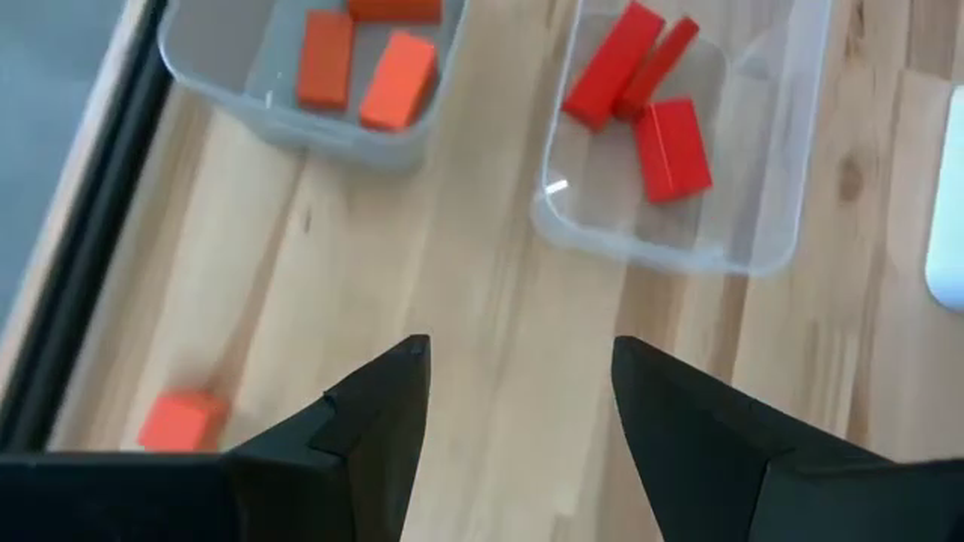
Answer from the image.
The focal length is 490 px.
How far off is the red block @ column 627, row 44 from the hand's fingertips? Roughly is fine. Roughly 29 centimeters.
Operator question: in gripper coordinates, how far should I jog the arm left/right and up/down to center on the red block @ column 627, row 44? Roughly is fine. Right 8 centimeters and up 9 centimeters.
